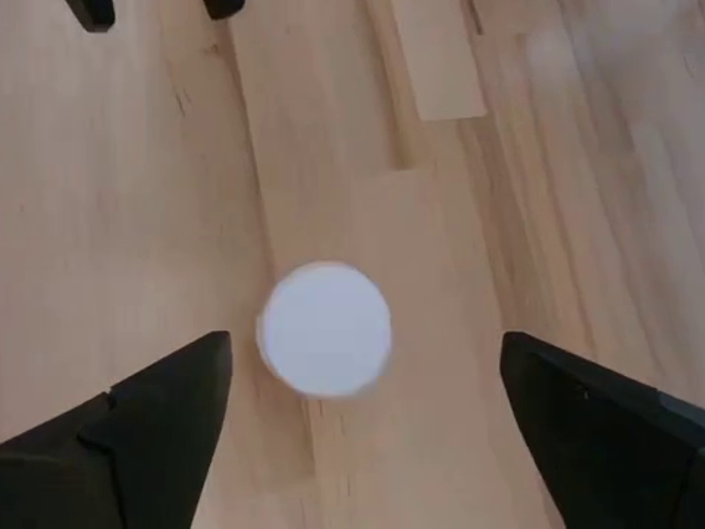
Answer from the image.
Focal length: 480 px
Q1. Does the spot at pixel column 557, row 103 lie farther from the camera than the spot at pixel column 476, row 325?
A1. Yep

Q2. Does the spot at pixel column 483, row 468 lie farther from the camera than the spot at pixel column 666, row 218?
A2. Nope

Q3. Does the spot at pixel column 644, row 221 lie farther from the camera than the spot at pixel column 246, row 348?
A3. Yep

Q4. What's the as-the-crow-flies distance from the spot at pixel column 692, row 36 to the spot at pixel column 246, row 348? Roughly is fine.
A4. 355 mm

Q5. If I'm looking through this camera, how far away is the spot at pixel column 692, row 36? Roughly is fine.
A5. 330 mm

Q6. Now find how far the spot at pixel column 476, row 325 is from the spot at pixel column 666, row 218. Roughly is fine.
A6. 146 mm

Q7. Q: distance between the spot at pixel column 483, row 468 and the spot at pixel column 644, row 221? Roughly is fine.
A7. 174 mm

